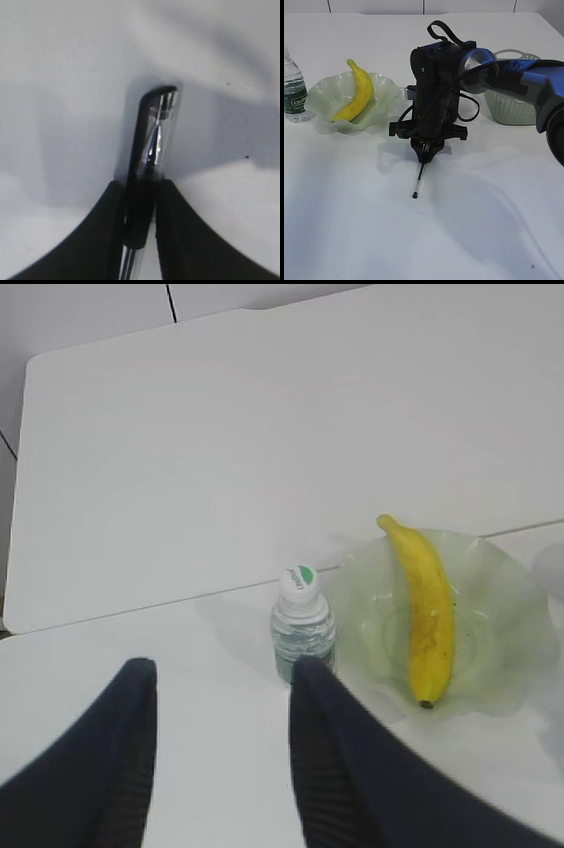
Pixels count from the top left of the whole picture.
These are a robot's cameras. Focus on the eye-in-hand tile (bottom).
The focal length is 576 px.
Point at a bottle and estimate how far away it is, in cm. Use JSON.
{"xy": [302, 626], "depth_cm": 50.6}
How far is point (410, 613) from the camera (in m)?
0.617
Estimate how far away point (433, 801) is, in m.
0.070
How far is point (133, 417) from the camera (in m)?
0.935
